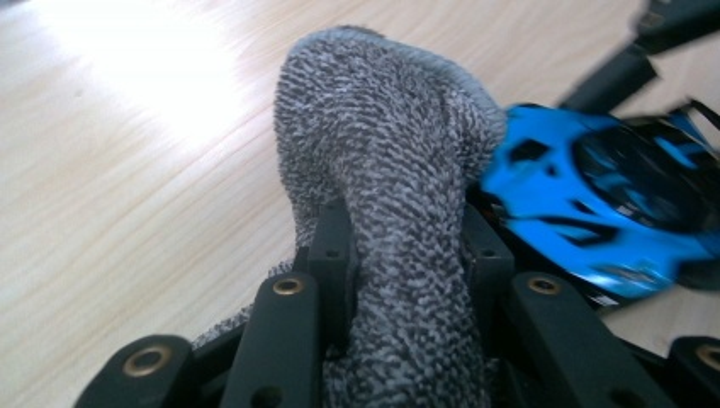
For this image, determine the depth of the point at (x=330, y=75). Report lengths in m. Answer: It's 0.10 m away.
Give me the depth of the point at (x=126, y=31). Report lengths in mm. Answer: About 257 mm from the camera.
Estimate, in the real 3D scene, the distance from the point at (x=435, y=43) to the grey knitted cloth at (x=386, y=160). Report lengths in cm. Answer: The distance is about 20 cm.
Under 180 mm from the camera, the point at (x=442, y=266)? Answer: Yep.
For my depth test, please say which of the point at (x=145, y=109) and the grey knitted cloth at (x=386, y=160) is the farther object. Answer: The more distant is the point at (x=145, y=109).
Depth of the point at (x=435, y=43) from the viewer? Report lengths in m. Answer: It's roughly 0.25 m from the lens.
